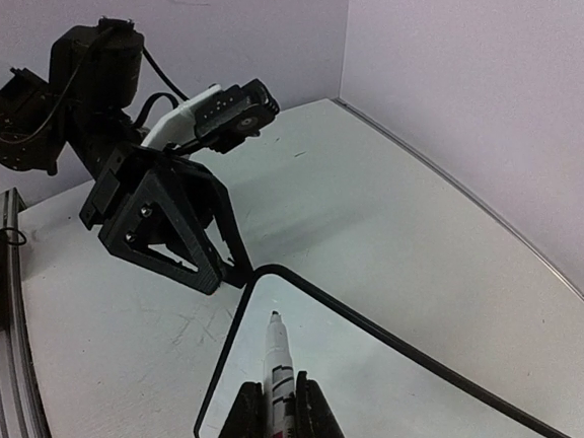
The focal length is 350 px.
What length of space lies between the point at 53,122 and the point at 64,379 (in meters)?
0.293

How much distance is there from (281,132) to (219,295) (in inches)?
14.93

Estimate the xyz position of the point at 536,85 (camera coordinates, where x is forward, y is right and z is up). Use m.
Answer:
(0.412, 0.371, 0.200)

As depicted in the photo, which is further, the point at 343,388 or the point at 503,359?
the point at 503,359

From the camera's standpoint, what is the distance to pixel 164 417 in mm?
308

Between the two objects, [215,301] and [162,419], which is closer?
[162,419]

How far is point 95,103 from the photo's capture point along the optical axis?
8.78 inches

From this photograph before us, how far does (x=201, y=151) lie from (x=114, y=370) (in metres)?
0.420

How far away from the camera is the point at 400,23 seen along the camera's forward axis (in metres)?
0.582

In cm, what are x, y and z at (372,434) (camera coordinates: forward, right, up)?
(18.5, 5.1, -13.3)

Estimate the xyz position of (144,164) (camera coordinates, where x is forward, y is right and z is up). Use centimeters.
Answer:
(21.0, -9.5, 3.5)

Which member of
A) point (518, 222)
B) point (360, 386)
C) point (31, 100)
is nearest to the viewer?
point (360, 386)

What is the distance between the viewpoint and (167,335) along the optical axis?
1.235 ft

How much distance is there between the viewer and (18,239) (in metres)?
0.456

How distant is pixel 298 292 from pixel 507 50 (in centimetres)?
50.3

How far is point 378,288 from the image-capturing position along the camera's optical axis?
0.434 meters

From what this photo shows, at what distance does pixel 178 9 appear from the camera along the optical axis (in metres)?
0.494

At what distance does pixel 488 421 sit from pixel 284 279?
0.149 metres

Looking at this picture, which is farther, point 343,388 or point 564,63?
point 564,63

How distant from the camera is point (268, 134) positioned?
67.5cm

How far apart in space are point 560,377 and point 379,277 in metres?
0.294

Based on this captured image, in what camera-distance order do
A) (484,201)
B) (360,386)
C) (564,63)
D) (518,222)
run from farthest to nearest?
(484,201) > (518,222) > (564,63) > (360,386)

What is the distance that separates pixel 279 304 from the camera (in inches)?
8.35
